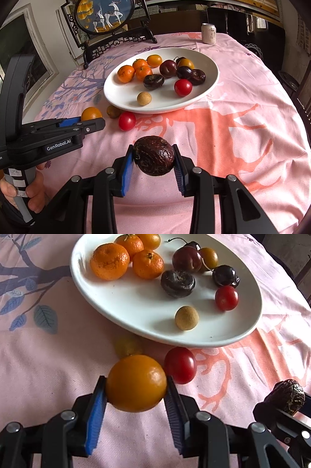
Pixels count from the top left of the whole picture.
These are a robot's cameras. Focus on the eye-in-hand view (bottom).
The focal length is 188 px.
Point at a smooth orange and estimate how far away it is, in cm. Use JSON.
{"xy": [136, 387], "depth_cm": 9.9}
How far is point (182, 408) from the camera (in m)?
0.085
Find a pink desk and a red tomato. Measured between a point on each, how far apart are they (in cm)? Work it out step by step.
Pink desk: at (12, 383), depth ≈ 13.7 cm
Red tomato: at (180, 365), depth ≈ 14.7 cm
Gap in the image plane ≈ 14.7 cm
Depth gap = 14.7 - 13.7 = 1.0 cm
Distance = √(gap in the image plane² + depth gap²) = √(14.7² + 1.0²) = 14.7 cm
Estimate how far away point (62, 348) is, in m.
0.165
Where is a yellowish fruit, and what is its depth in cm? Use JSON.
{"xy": [128, 346], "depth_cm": 15.4}
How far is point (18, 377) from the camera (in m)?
0.141
